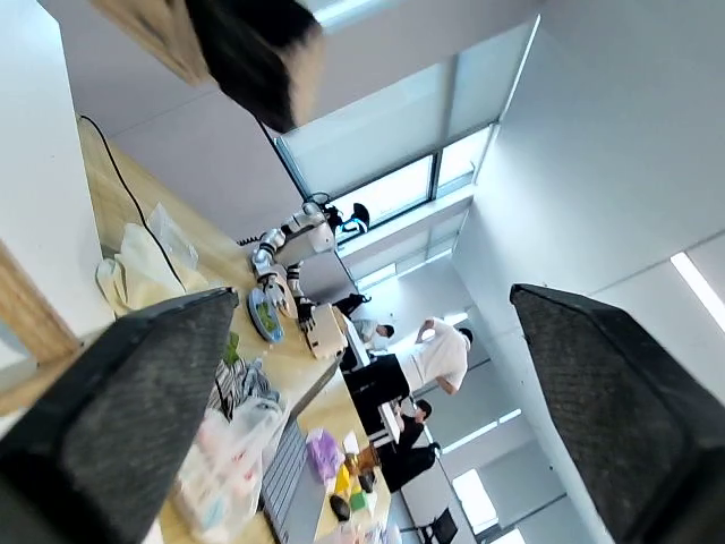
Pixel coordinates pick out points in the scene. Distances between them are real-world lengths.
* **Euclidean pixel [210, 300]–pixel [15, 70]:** 76.6 cm
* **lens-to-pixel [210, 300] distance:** 8.4 cm
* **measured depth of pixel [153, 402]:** 6.6 cm
